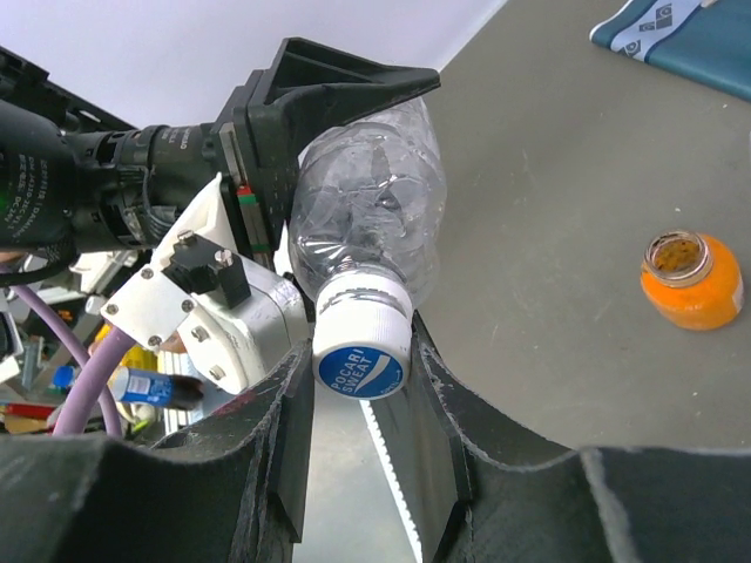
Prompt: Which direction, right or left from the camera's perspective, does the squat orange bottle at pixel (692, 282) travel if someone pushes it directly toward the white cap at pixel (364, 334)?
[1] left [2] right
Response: [1] left

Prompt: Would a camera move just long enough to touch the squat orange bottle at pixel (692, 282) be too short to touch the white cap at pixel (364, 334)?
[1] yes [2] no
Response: [2] no

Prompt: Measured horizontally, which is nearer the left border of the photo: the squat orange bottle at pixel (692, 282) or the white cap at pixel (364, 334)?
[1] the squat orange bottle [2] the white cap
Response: [2] the white cap

